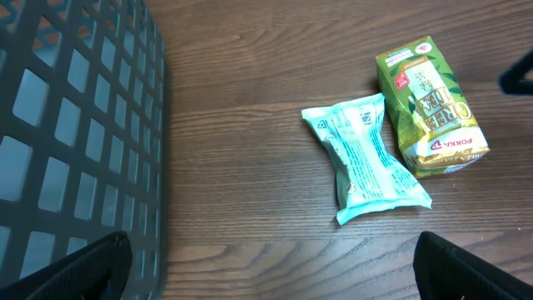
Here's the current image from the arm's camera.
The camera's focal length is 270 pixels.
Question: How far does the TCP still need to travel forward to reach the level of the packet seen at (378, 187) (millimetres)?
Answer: 127 mm

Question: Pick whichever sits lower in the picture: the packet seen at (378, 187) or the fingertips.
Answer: The fingertips

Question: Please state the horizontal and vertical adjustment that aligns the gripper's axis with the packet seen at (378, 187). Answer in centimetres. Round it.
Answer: Right by 10 cm and down by 6 cm

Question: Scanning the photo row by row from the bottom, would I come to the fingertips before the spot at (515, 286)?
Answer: No

